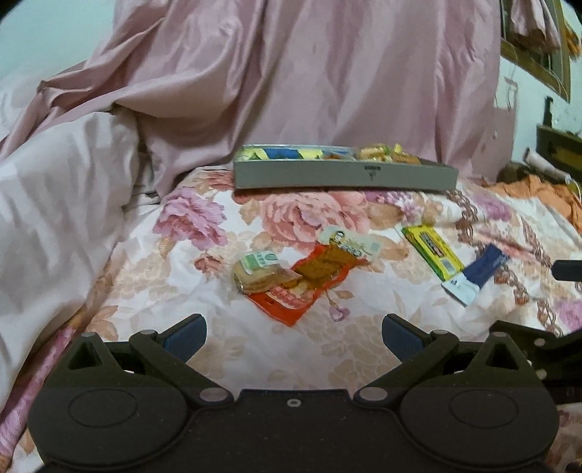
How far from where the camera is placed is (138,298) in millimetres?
255

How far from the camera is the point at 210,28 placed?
394mm

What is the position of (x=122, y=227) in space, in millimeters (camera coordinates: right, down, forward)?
(-234, -32, 317)

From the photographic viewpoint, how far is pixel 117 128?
283mm

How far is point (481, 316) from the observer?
0.807ft

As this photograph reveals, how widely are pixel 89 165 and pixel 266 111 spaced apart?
0.439 meters

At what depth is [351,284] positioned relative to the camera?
289mm

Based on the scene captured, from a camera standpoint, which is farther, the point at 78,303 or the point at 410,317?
the point at 410,317

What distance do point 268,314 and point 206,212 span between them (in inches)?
6.84

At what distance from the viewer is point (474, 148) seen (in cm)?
69.4

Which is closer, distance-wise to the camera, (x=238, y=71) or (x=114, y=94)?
(x=114, y=94)

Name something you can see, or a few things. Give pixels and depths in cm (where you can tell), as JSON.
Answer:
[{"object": "white quilt", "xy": [55, 204]}, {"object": "clear cracker pack", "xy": [260, 275]}, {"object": "blue-and-white packet", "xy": [477, 275], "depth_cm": 29.5}, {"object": "red packet", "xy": [309, 280], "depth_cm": 28.4}, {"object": "pale sachet", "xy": [349, 242], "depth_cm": 33.1}, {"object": "yellow packet", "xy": [433, 251], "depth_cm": 33.1}]

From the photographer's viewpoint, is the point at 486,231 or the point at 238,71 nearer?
the point at 486,231

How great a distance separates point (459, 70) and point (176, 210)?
0.816 metres

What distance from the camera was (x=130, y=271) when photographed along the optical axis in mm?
290

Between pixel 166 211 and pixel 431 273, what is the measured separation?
351mm

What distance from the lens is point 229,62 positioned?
398mm

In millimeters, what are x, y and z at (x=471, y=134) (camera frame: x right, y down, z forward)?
(529, -349, 631)
